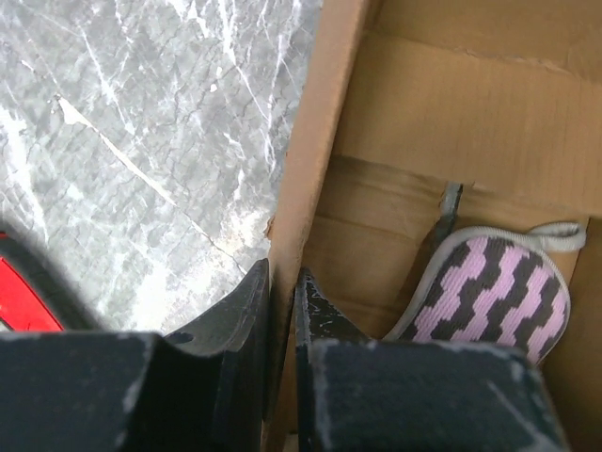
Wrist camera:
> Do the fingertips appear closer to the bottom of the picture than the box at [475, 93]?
yes
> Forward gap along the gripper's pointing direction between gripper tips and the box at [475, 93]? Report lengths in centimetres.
10.0
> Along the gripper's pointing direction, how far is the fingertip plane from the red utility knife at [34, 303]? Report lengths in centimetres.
1.8
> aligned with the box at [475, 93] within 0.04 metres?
no
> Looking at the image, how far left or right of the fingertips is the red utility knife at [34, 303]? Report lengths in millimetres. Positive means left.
+150
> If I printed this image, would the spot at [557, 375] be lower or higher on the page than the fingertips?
lower
